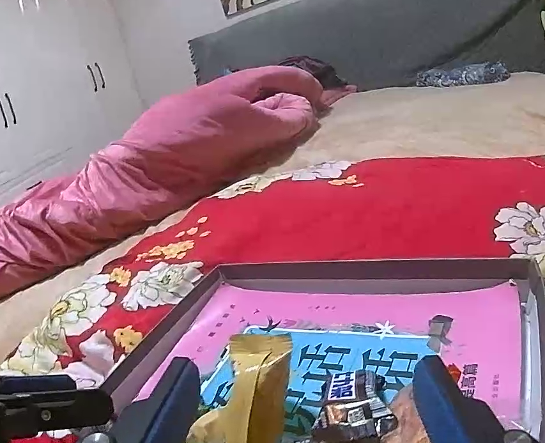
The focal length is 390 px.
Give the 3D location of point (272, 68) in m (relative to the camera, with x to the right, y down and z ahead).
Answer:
(-0.008, -0.538, 1.304)

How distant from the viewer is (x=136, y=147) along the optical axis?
808 mm

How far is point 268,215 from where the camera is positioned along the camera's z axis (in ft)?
1.815

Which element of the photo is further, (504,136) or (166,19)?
(166,19)

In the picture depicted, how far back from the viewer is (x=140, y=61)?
2812 millimetres

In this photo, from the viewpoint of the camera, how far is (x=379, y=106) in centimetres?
133.0

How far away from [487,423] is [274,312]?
0.920 feet

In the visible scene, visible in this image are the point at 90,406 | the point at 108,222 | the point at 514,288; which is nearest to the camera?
the point at 90,406

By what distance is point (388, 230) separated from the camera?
0.422 metres

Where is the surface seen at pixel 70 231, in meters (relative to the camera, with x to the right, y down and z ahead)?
(-0.419, 0.011, 0.737)

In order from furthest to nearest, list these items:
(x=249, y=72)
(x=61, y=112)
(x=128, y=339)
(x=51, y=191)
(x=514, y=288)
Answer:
(x=61, y=112) → (x=249, y=72) → (x=51, y=191) → (x=128, y=339) → (x=514, y=288)

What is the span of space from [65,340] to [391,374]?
0.354 m

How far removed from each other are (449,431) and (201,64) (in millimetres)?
2641

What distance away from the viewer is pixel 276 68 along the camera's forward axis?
1316 millimetres

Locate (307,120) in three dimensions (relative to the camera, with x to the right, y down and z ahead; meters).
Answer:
(0.103, -0.310, 1.174)

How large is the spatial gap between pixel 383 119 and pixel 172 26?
218.7 centimetres

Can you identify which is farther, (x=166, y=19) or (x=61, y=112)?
(x=166, y=19)

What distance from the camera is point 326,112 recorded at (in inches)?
61.08

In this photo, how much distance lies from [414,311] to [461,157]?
15.58 inches

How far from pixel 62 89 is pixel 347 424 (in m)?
2.864

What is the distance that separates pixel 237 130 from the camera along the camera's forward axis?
2.900 feet

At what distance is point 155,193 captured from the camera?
818 millimetres

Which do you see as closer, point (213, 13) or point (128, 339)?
point (128, 339)
